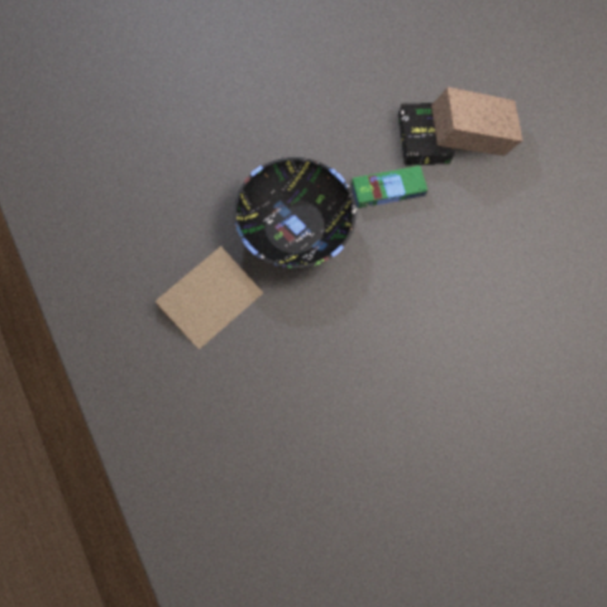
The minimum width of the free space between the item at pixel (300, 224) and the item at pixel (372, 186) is 1.8 centimetres.
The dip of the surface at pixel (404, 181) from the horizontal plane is 0°.
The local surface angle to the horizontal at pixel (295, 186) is 45°.
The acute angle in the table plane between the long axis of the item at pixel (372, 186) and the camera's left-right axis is 12°.
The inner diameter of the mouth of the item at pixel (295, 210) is 11.6 centimetres.
